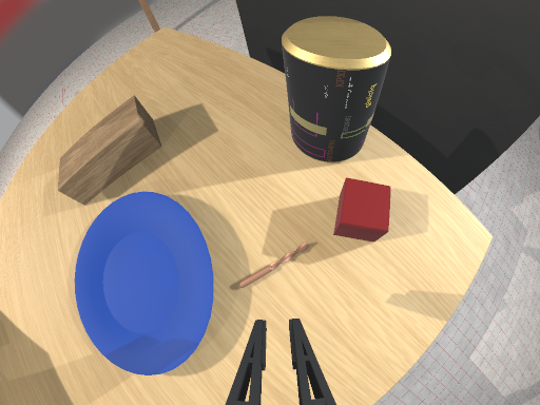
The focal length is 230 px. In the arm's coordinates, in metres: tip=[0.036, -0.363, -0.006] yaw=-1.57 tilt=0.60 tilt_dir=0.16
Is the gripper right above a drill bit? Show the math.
Drill bit: at (272, 266)
Where the gripper would land if it went straight down: (285, 312)
Gap right in the picture: about -0.008 m
Gap up in the picture: about 0.037 m
Picture right, in the arm's axes = (cos(yaw), sin(yaw)) = (cos(-1.57), sin(-1.57)) = (0.001, -1.000)
Picture up, in the arm's axes = (-sin(yaw), cos(yaw)) = (1.000, 0.001)
Move = gap right * picture right + gap up * picture up = -0.008 * (0.001, -1.000) + 0.037 * (1.000, 0.001) = (0.037, 0.008) m
Target = tip + move = (0.036, -0.363) + (0.037, 0.008) = (0.073, -0.355) m
Distance to move = sqrt(0.037^2 + 0.008^2) = 0.038 m
Lined up (within 0.02 m)? 0.038 >= 0.02, so no
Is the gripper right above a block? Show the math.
Block: at (363, 210)
Where the gripper would land if it went straight down: (285, 312)
Gap right in the picture: about 0.059 m
Gap up in the picture: about 0.067 m
Picture right, in the arm's axes = (cos(yaw), sin(yaw)) = (cos(-1.57), sin(-1.57)) = (0.001, -1.000)
Picture up, in the arm's axes = (-sin(yaw), cos(yaw)) = (1.000, 0.001)
Move = gap right * picture right + gap up * picture up = 0.059 * (0.001, -1.000) + 0.067 * (1.000, 0.001) = (0.067, -0.059) m
Target = tip + move = (0.036, -0.363) + (0.067, -0.059) = (0.103, -0.422) m
Distance to move = sqrt(0.067^2 + (-0.059)^2) = 0.089 m
Lined up (within 0.02 m)? 0.089 >= 0.02, so no
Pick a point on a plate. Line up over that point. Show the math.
Plate: at (145, 284)
Where the gripper would land if it went straight down: (285, 312)
Gap right in the picture: about -0.127 m
Gap up in the picture: about 0.020 m
Picture right, in the arm's axes = (cos(yaw), sin(yaw)) = (cos(-1.57), sin(-1.57)) = (0.001, -1.000)
Picture up, in the arm's axes = (-sin(yaw), cos(yaw)) = (1.000, 0.001)
Move = gap right * picture right + gap up * picture up = -0.127 * (0.001, -1.000) + 0.020 * (1.000, 0.001) = (0.020, 0.127) m
Target = tip + move = (0.036, -0.363) + (0.020, 0.127) = (0.056, -0.236) m
Distance to move = sqrt(0.020^2 + 0.127^2) = 0.129 m
Lined up before moving (within 0.02 m)? 0.129 >= 0.02, so no
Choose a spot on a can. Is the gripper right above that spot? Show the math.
Can: at (332, 83)
Where the gripper would land if it went straight down: (285, 312)
Gap right in the picture: about 0.042 m
Gap up in the picture: about 0.127 m
Picture right, in the arm's axes = (cos(yaw), sin(yaw)) = (cos(-1.57), sin(-1.57)) = (0.001, -1.000)
Picture up, in the arm's axes = (-sin(yaw), cos(yaw)) = (1.000, 0.001)
Move = gap right * picture right + gap up * picture up = 0.042 * (0.001, -1.000) + 0.127 * (1.000, 0.001) = (0.127, -0.042) m
Target = tip + move = (0.036, -0.363) + (0.127, -0.042) = (0.163, -0.405) m
Distance to move = sqrt(0.127^2 + (-0.042)^2) = 0.134 m
Lined up (within 0.02 m)? 0.134 >= 0.02, so no
